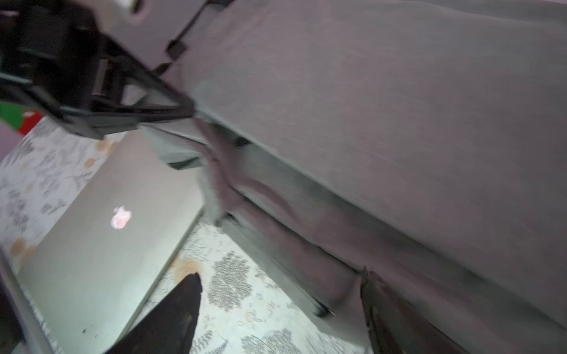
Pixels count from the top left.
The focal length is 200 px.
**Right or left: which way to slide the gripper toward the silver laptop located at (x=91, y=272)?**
left

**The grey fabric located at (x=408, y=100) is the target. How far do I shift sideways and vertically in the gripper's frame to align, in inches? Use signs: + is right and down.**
+4.3, -2.5

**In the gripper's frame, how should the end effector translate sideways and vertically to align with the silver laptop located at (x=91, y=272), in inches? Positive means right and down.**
-10.8, +6.2

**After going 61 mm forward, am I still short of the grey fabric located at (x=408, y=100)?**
Yep

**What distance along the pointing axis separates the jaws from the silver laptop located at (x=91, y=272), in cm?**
13.3

